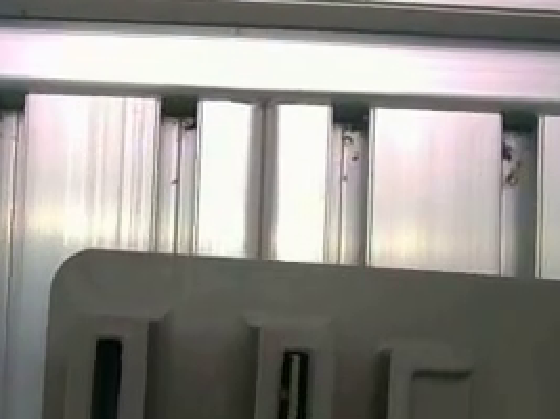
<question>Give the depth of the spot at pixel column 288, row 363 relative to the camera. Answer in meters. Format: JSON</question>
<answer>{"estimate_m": 0.162}</answer>
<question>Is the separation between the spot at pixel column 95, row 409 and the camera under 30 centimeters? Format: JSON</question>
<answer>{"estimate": true}</answer>
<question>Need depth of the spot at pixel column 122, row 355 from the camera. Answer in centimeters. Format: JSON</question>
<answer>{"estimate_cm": 15.6}</answer>
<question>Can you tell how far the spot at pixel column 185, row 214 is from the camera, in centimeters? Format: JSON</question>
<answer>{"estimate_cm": 19.4}</answer>
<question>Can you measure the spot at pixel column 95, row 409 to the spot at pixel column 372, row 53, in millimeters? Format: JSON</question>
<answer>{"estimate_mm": 105}</answer>
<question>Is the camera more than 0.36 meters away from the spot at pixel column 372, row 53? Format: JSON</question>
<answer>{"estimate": false}</answer>
